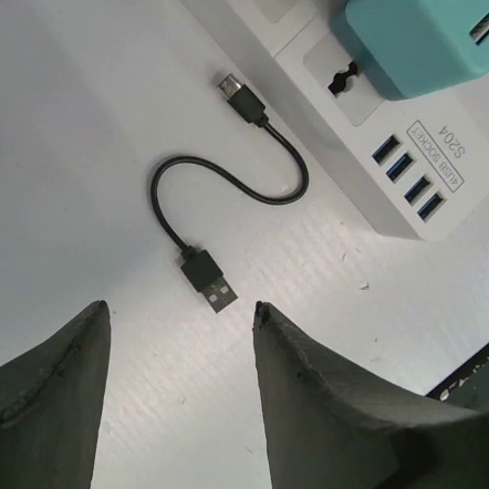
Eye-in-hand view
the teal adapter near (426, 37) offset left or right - right by 0.073 m
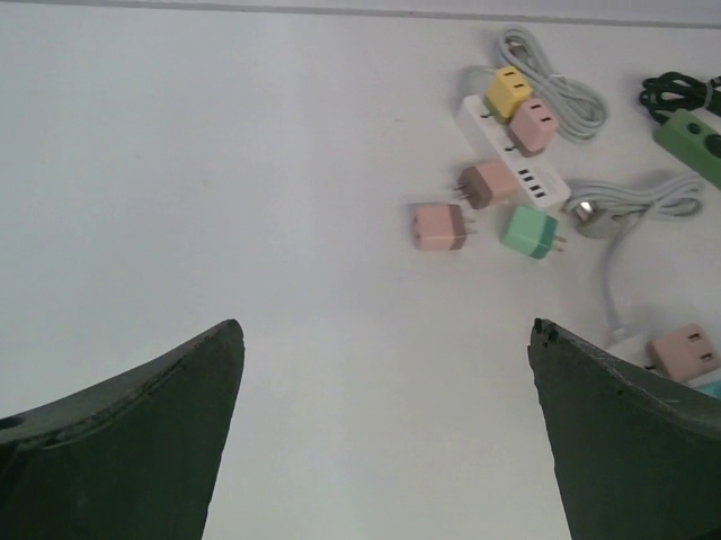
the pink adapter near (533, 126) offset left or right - right by 0.146 m
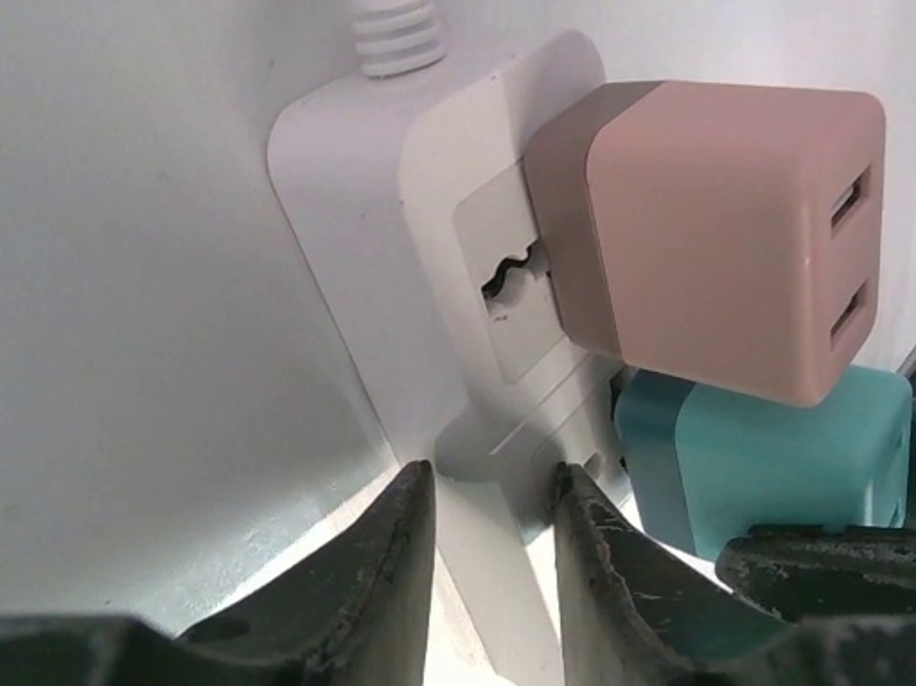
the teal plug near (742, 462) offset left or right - right by 0.042 m
